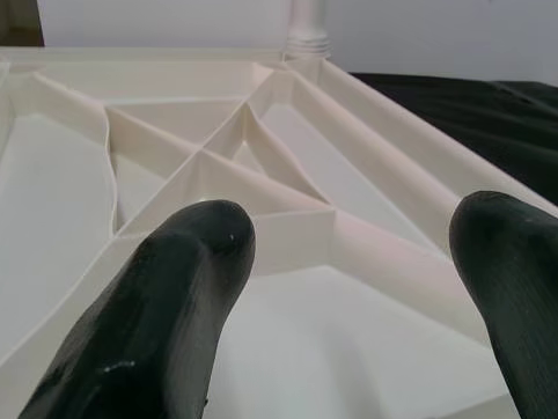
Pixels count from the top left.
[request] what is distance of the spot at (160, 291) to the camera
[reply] Roughly 6.6 centimeters from the viewpoint.
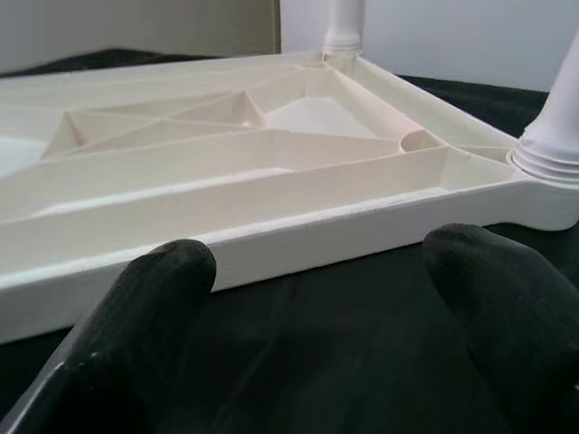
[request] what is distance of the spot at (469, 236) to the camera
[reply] Roughly 8.3 centimeters from the viewpoint.
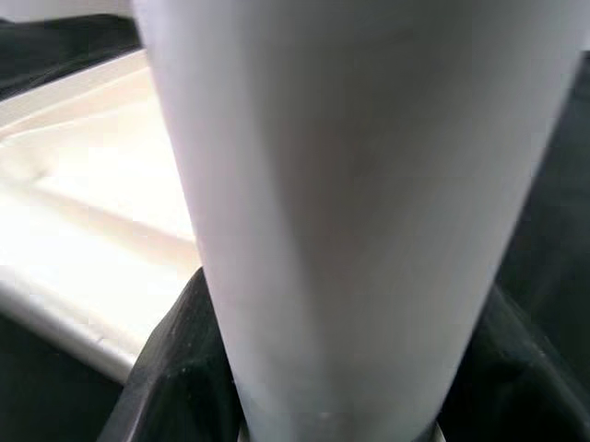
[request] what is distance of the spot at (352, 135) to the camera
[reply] Roughly 4.5 centimeters from the viewpoint.
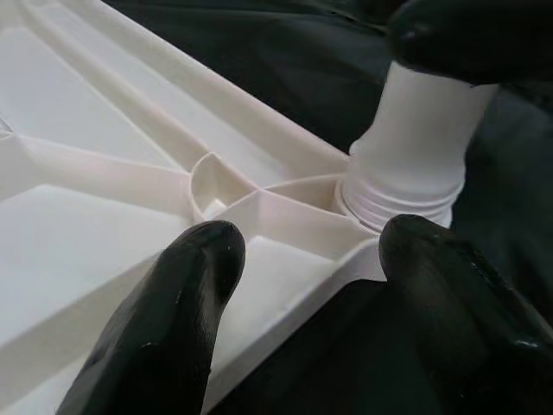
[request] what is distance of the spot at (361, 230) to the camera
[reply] Roughly 14.7 centimeters from the viewpoint.
